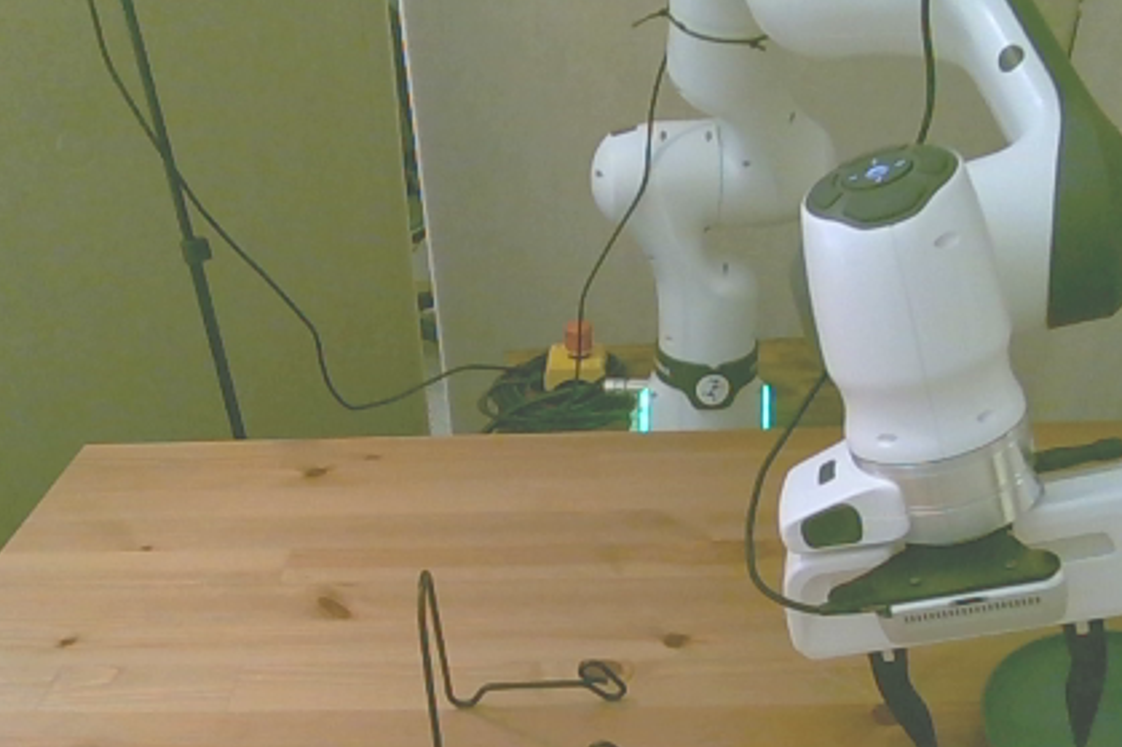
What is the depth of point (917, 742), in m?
0.613
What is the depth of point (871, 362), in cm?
47.8
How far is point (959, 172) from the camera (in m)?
0.455
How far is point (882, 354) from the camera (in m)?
0.473
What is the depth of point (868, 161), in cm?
48.4
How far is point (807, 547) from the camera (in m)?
0.543
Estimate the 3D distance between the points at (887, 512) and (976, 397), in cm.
7.0
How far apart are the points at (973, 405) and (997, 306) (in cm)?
4.5
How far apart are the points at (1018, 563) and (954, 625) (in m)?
0.048
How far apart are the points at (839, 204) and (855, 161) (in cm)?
3.8
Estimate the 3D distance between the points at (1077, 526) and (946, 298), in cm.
14.5
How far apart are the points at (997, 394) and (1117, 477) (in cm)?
8.4
